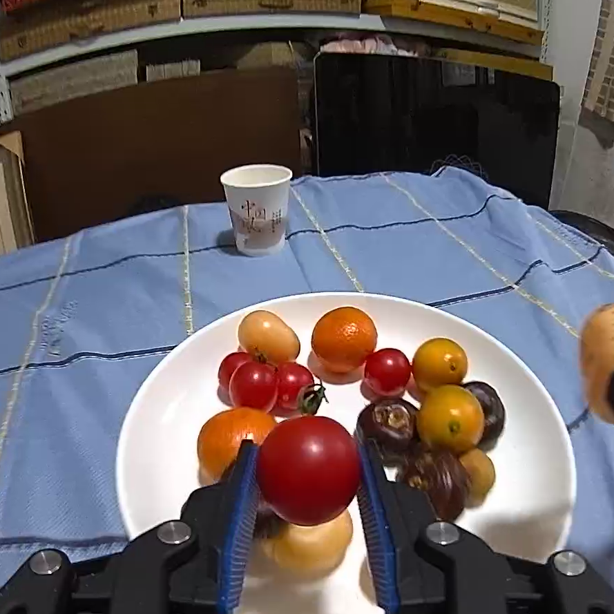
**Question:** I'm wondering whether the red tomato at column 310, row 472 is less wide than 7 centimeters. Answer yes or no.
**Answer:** yes

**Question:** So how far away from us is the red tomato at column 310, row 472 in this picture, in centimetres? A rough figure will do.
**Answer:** 10

